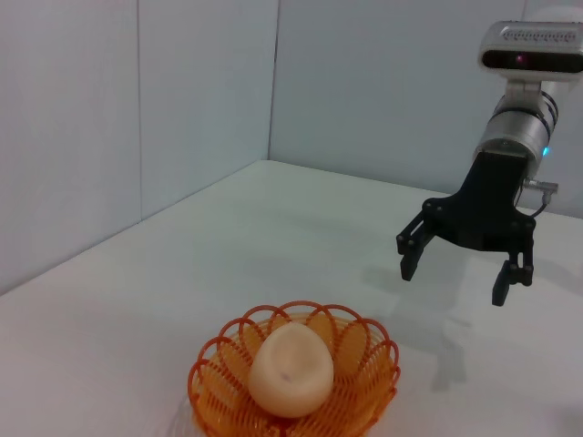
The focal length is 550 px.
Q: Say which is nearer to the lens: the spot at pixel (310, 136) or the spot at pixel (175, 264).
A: the spot at pixel (175, 264)
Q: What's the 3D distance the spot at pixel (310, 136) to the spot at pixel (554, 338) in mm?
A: about 558mm
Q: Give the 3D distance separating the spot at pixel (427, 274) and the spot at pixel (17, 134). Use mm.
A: about 454mm
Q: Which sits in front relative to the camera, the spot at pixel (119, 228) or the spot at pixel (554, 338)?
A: the spot at pixel (554, 338)
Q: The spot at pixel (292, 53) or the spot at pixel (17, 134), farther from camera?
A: the spot at pixel (292, 53)
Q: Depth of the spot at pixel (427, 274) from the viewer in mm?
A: about 649mm
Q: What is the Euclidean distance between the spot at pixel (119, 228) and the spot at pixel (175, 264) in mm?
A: about 102mm
